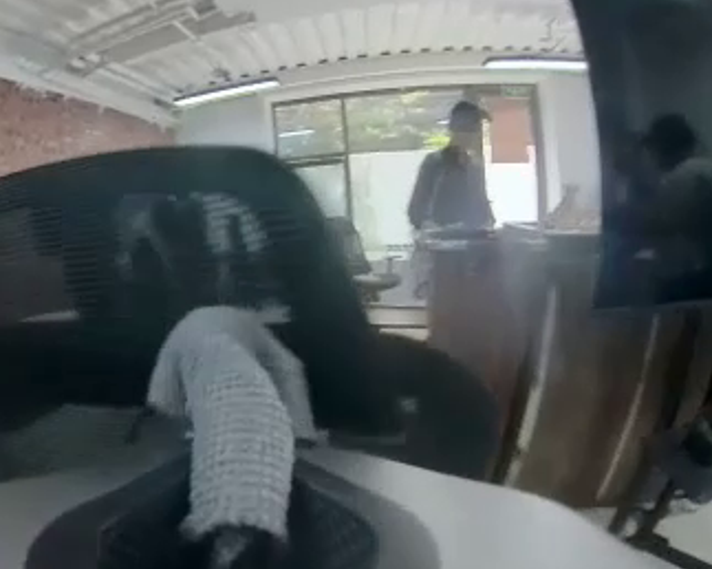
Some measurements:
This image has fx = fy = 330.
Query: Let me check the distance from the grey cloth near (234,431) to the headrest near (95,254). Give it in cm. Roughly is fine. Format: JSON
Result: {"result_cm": 12}
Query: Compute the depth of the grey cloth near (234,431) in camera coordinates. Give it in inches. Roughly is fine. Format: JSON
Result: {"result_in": 3}
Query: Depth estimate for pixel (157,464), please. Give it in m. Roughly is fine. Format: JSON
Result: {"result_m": 0.07}
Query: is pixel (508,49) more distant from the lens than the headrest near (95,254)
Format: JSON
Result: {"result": true}
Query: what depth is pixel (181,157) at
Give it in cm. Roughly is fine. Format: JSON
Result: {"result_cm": 13}
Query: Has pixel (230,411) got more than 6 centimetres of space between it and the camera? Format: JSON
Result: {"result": true}
